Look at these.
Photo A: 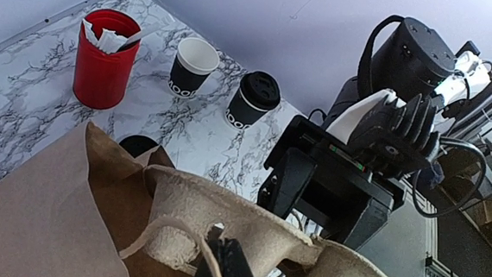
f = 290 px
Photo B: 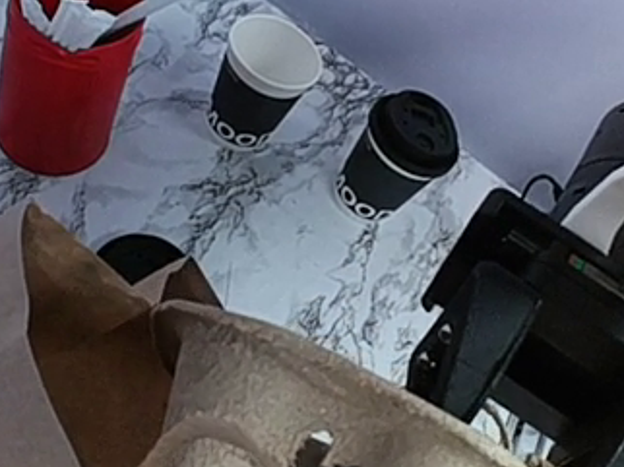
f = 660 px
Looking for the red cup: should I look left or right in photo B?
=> left
